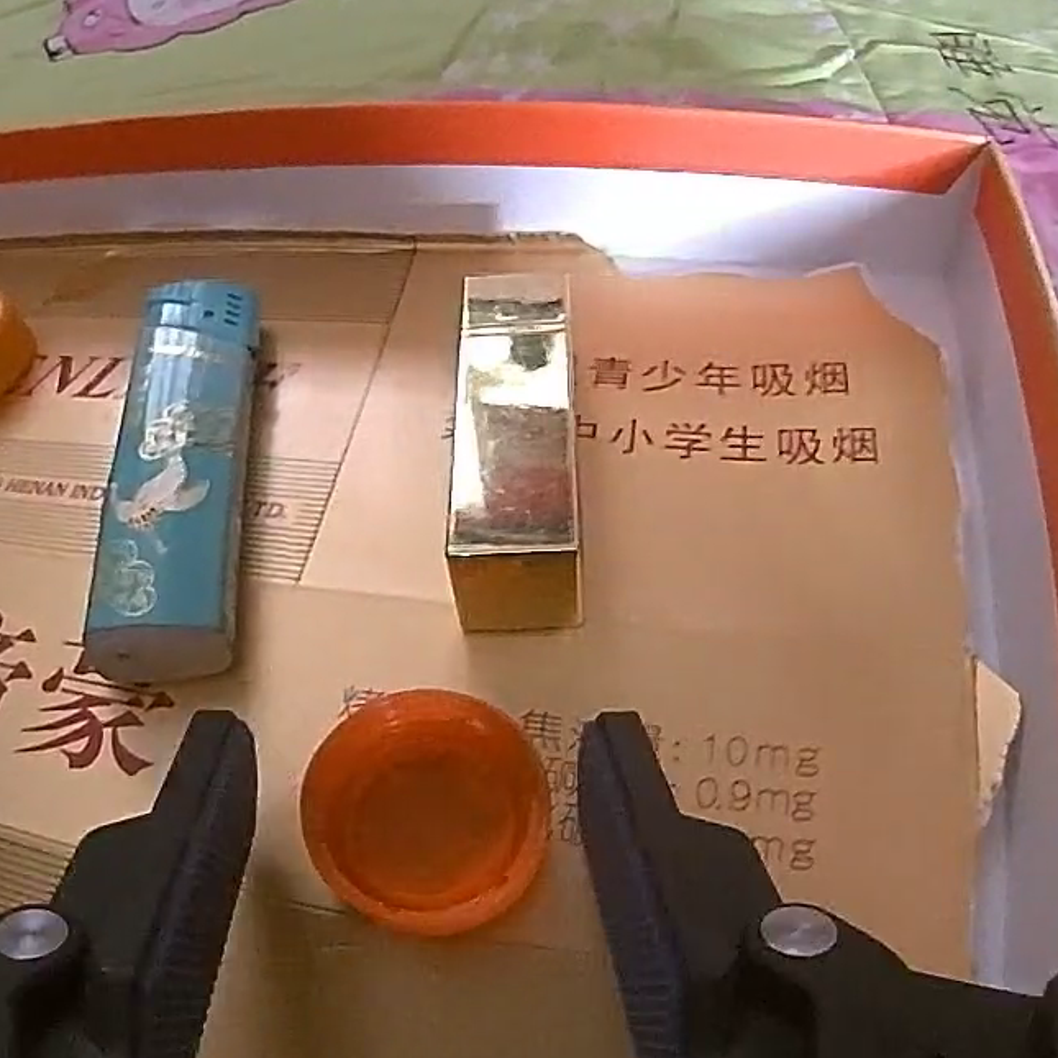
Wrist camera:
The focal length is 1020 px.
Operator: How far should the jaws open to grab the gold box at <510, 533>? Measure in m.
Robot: roughly 0.017 metres
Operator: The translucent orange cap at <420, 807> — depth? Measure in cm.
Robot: It's roughly 12.2 centimetres from the lens.
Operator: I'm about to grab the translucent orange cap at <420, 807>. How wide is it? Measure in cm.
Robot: About 3.0 centimetres.
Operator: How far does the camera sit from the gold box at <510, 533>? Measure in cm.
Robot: Maybe 13.2 centimetres.
